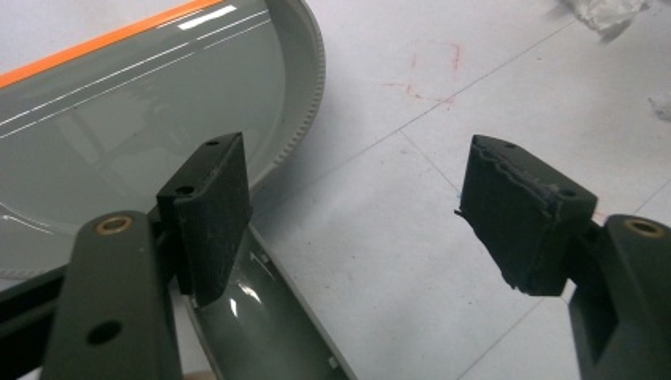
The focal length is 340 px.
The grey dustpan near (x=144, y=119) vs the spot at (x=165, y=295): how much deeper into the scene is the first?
approximately 10.6 centimeters
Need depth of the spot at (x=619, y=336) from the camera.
approximately 5.4 centimeters
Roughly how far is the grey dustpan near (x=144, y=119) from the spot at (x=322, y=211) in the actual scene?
approximately 9.9 centimeters
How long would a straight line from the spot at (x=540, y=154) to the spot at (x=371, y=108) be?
approximately 8.3 centimeters
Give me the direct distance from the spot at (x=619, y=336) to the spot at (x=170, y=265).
approximately 8.2 centimeters
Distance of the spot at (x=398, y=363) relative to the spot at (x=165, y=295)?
approximately 9.0 centimeters
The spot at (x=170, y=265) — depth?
approximately 7.2 centimeters
